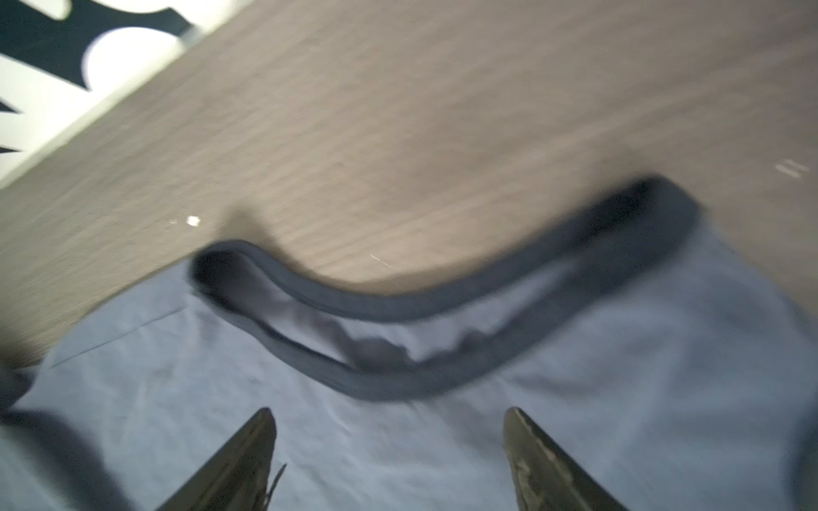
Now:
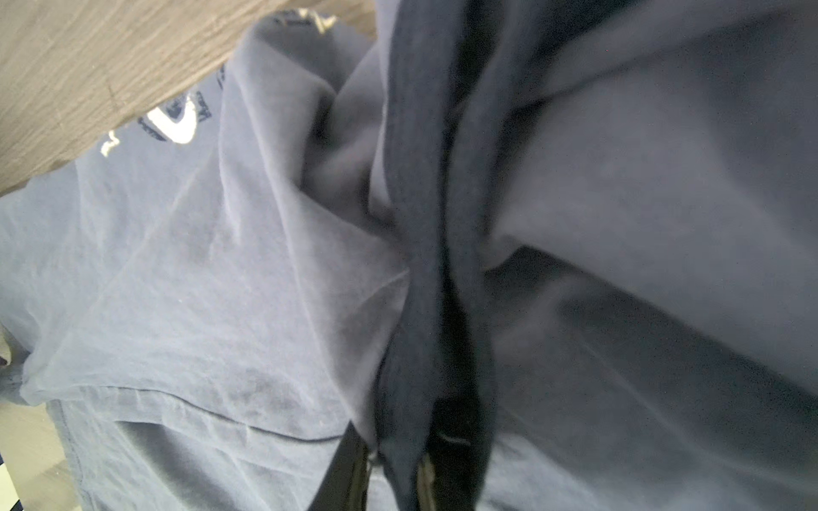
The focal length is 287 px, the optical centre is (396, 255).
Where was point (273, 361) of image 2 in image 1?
out of view
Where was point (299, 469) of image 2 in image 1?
out of view
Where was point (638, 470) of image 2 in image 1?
out of view
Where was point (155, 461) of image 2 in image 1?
out of view
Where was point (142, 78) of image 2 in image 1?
[162, 361]
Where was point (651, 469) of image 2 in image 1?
out of view
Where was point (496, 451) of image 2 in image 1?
out of view
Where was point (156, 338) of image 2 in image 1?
out of view
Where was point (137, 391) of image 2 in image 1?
out of view
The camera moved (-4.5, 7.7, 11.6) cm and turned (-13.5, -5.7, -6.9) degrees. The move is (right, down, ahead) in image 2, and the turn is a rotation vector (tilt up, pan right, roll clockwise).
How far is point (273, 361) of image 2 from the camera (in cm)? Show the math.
Match in image 1: out of view, so can't triangulate
Depth ~ 11.6 cm
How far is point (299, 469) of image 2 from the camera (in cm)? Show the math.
Match in image 1: out of view, so can't triangulate
Depth ~ 12.8 cm
